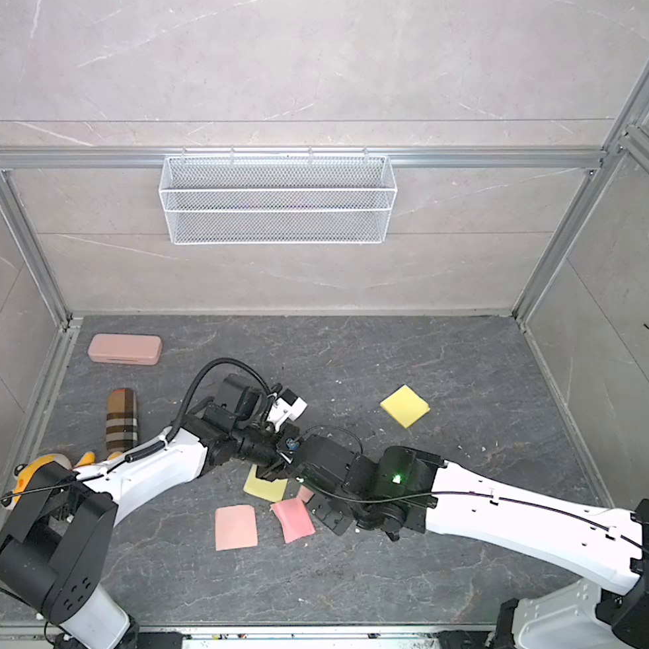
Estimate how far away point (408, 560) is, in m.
0.855
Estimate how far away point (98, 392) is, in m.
1.086
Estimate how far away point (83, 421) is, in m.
1.034
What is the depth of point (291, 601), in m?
0.809
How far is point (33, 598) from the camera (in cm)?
44.8
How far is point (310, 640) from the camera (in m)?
0.782
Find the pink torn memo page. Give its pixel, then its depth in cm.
(235, 524), 88.9 cm
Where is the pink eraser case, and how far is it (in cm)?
(143, 349), 113.2 cm
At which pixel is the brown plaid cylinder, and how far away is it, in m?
(121, 405), 1.020 m
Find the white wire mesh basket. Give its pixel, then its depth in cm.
(310, 205), 90.2 cm
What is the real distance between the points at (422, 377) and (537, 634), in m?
0.598
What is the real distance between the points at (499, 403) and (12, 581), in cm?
97.3
